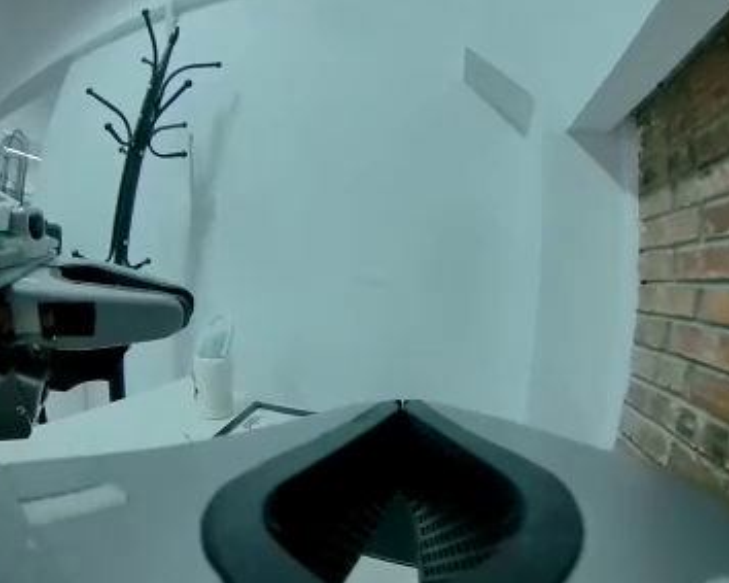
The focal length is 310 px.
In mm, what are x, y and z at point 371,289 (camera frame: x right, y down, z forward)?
(17, -5, 755)

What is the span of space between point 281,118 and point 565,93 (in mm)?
746

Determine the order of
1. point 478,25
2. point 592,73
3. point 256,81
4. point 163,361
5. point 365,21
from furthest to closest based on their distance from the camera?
point 163,361 > point 256,81 > point 365,21 > point 478,25 > point 592,73

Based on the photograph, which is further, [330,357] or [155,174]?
[155,174]

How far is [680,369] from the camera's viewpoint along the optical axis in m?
0.32

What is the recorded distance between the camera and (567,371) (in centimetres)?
50.2

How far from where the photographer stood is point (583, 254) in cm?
48.5

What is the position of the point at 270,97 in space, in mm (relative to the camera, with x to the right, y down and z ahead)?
(-300, -577, 832)

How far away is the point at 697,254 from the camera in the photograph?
292mm

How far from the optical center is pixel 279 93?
82.4cm

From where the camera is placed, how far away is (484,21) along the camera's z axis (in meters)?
0.51

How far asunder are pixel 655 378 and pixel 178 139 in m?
1.42

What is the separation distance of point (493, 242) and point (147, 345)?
113.6 centimetres

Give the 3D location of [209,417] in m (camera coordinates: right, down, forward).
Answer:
(-0.315, 0.256, 0.598)

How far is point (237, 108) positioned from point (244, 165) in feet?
0.70

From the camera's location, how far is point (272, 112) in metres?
0.83

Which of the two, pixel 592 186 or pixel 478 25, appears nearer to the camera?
pixel 592 186

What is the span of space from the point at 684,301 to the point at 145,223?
4.690 ft

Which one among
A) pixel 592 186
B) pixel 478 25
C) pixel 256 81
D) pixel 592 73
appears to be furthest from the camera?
pixel 256 81

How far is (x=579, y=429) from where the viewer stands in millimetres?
496

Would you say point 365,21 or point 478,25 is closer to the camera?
point 478,25

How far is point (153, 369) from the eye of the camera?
38.89 inches

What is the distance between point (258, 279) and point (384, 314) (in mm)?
361
